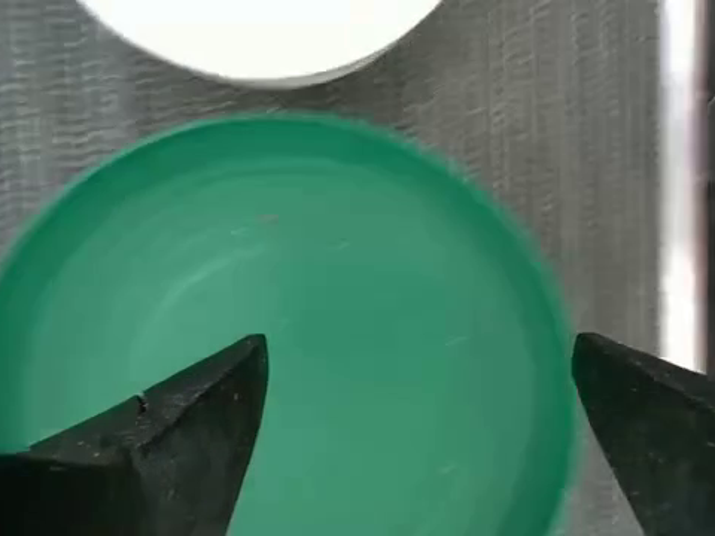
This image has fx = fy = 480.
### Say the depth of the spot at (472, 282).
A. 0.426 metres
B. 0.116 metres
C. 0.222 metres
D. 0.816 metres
C. 0.222 metres

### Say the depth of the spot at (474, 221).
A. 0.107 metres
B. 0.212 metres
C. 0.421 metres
B. 0.212 metres

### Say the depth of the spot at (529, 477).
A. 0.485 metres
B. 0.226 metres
B. 0.226 metres

